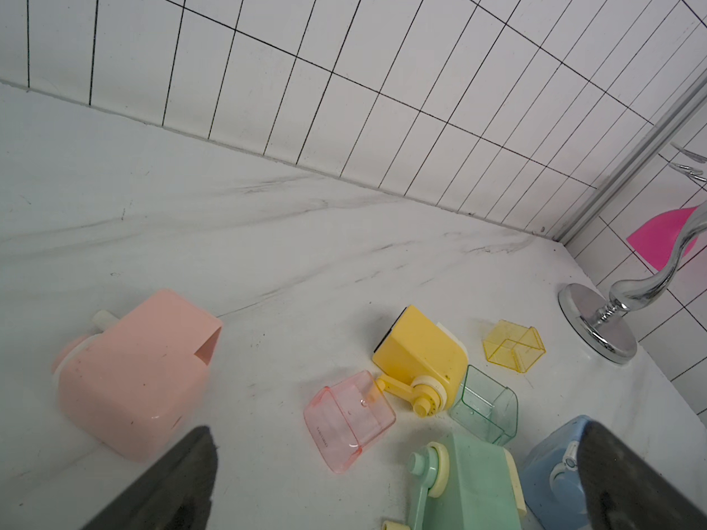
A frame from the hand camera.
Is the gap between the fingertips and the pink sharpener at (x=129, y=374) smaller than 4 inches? no
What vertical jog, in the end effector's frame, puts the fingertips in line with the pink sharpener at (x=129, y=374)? down by 3.1 inches
